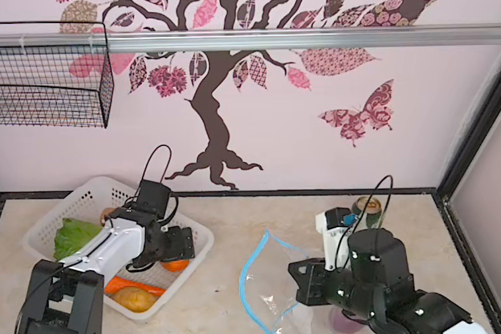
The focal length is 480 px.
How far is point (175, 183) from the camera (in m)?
1.26
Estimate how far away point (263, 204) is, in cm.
121.8
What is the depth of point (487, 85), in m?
1.05
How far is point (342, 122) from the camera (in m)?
1.15
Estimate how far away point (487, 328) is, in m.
0.99
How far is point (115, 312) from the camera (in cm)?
90.9
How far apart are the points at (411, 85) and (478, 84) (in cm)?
14.9
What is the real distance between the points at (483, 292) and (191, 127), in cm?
77.3
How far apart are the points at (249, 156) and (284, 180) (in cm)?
12.3
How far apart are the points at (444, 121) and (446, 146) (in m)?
0.08
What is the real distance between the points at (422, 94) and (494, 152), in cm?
21.2
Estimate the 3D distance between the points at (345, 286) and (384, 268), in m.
0.09
